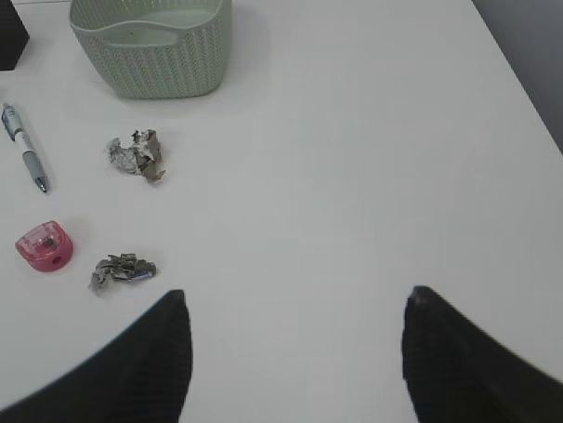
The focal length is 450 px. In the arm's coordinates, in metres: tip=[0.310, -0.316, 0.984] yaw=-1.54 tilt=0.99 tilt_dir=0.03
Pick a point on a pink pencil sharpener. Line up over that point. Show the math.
Pink pencil sharpener: pixel (43, 245)
Going straight down, the gripper lands at: (289, 420)
Gap right in the picture ≈ -0.199 m
Gap up in the picture ≈ 0.134 m
Picture right, in the arm's axes = (cos(yaw), sin(yaw)) = (cos(-1.54), sin(-1.54)) = (0.031, -1.000)
Picture up, in the arm's axes = (-sin(yaw), cos(yaw)) = (1.000, 0.031)
Move = gap right × picture right + gap up × picture up = -0.199 × (0.031, -1.000) + 0.134 × (1.000, 0.031) = (0.128, 0.203) m
Target = tip + move = (0.310, -0.316) + (0.128, 0.203) = (0.438, -0.113) m
Distance to move = √(0.128² + 0.203²) = 0.240 m
Lined up before moving (within 0.02 m)? 0.240 ≥ 0.02, so no
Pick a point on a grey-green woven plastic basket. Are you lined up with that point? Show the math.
Grey-green woven plastic basket: pixel (153, 47)
Going straight down, the gripper lands at: (289, 420)
Gap right in the picture ≈ -0.126 m
Gap up in the picture ≈ 0.323 m
Picture right, in the arm's axes = (cos(yaw), sin(yaw)) = (cos(-1.54), sin(-1.54)) = (0.031, -1.000)
Picture up, in the arm's axes = (-sin(yaw), cos(yaw)) = (1.000, 0.031)
Move = gap right × picture right + gap up × picture up = -0.126 × (0.031, -1.000) + 0.323 × (1.000, 0.031) = (0.319, 0.136) m
Target = tip + move = (0.310, -0.316) + (0.319, 0.136) = (0.629, -0.180) m
Distance to move = √(0.319² + 0.136²) = 0.347 m
Lined up (within 0.02 m)? 0.347 ≥ 0.02, so no
